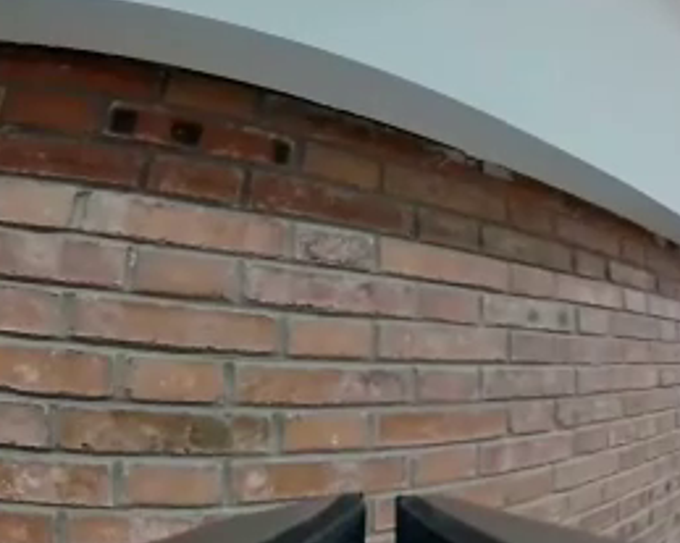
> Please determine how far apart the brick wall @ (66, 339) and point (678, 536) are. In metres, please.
About 1.523 m
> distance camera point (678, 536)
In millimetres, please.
About 781 mm
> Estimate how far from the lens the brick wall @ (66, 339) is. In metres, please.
About 0.385 m
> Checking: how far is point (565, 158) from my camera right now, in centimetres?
About 54.3 cm
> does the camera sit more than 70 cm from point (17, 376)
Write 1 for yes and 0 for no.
0
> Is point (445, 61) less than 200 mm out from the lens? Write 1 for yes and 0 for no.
0
